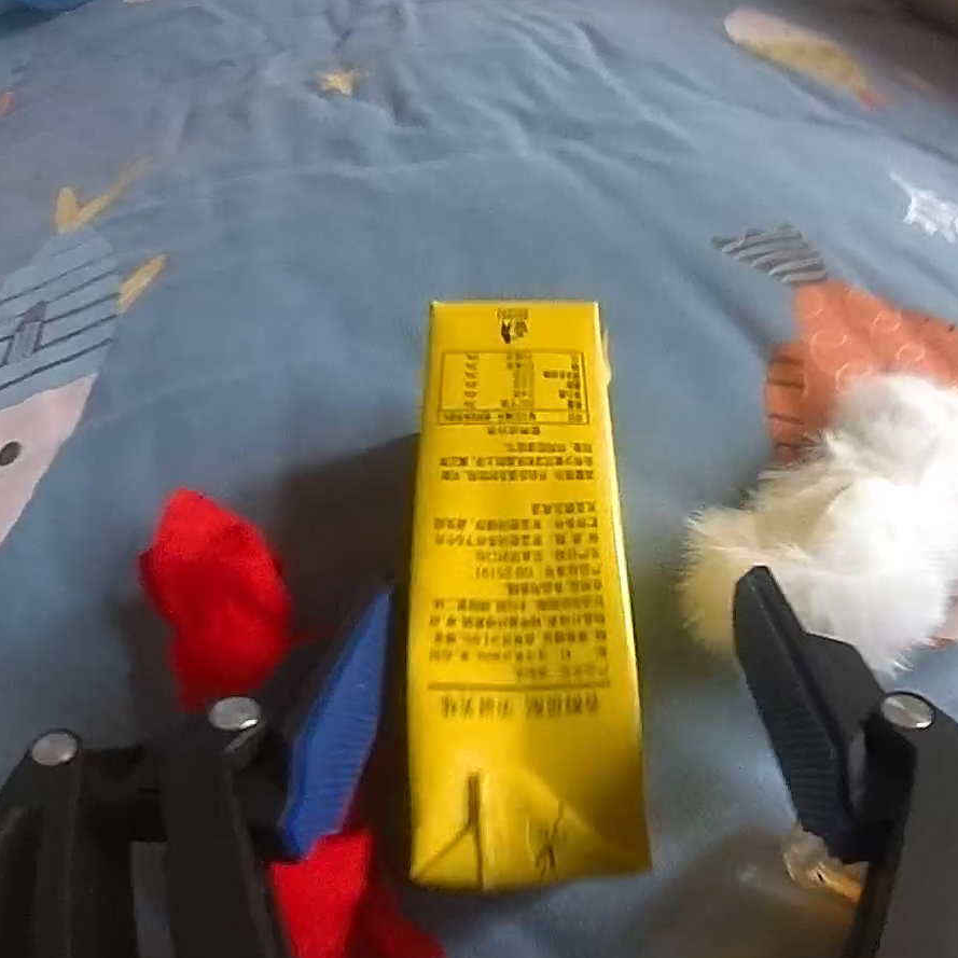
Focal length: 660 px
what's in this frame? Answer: An open gripper with blue-lined jaws is around a yellow carton with printed text, with something red on the left and something white and fluffy on the right.
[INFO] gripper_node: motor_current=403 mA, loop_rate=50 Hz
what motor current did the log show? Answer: 403 mA
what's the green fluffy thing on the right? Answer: It's white, not green.
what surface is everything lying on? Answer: A wrinkled blue fabric printed with cartoon fish and stars.
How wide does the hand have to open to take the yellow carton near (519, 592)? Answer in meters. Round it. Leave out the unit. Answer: 0.04
